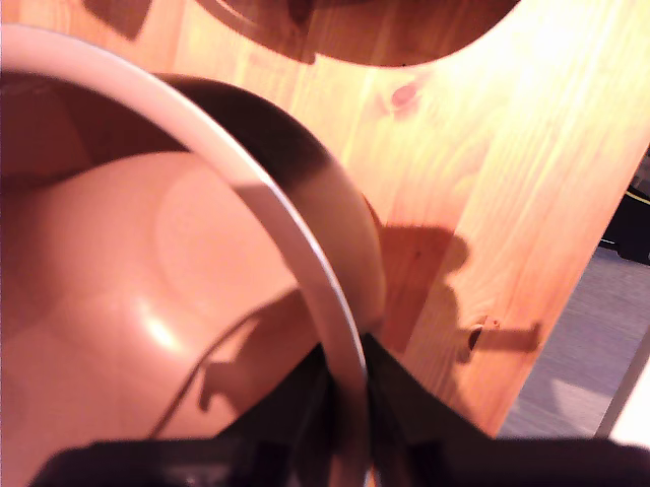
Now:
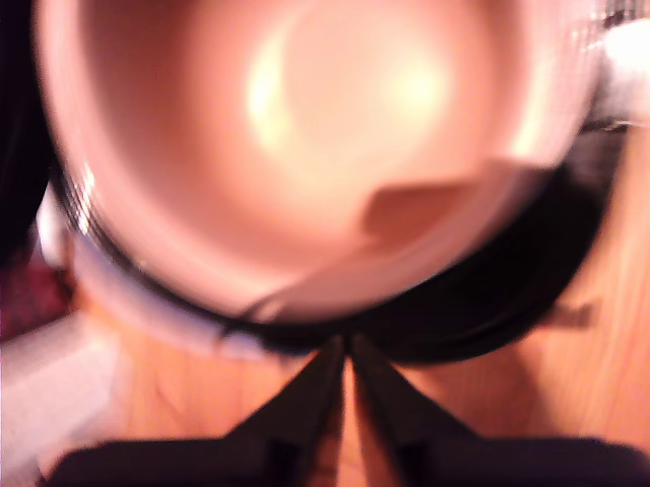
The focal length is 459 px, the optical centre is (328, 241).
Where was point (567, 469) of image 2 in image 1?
on the gripper
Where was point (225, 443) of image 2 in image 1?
on the gripper
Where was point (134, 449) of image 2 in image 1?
on the gripper
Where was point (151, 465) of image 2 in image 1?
on the gripper
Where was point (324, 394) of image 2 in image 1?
on the gripper
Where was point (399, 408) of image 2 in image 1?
on the gripper
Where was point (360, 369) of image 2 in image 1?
on the gripper
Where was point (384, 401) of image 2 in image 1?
on the gripper
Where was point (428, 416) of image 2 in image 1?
on the gripper
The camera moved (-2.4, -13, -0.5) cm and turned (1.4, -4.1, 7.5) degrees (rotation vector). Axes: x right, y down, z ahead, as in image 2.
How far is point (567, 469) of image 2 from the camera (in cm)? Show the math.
Match in image 1: it moves with the camera, so can't triangulate
Depth by eye ≈ 5.2 cm
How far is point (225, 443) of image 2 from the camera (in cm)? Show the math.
Match in image 1: it moves with the camera, so can't triangulate
Depth by eye ≈ 5.9 cm
